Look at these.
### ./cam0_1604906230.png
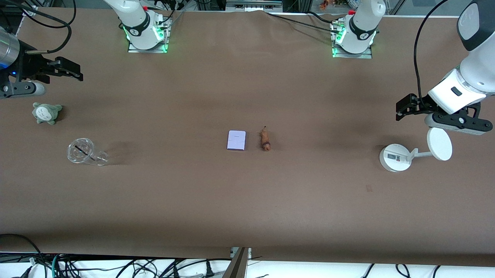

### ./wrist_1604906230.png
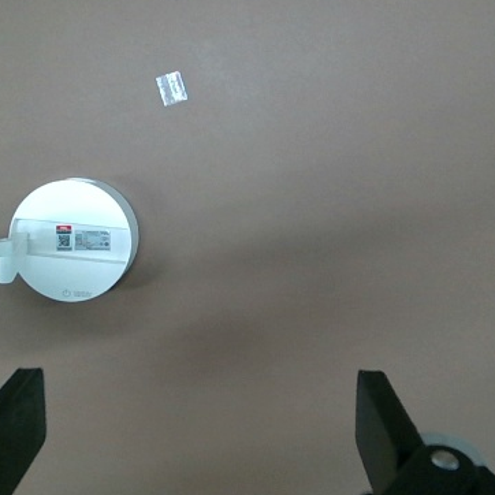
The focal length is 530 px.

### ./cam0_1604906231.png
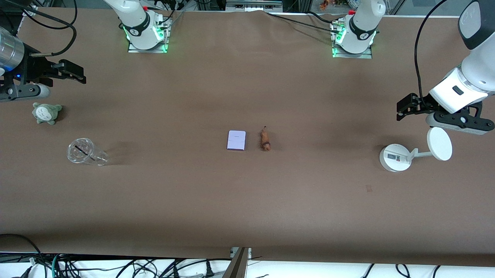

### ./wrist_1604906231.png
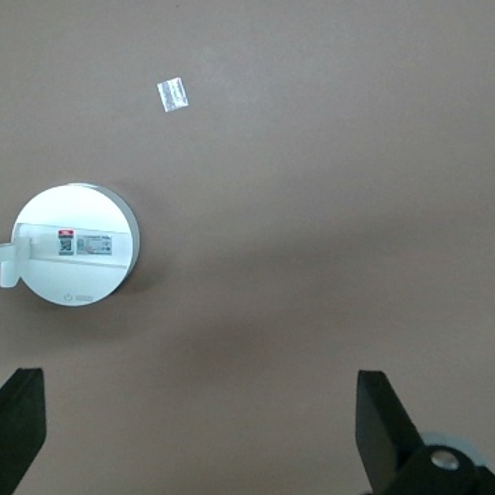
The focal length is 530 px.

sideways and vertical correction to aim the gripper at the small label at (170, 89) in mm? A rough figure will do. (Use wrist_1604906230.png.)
55 to the left; 122 up
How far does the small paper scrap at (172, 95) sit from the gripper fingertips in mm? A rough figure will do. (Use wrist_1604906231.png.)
403
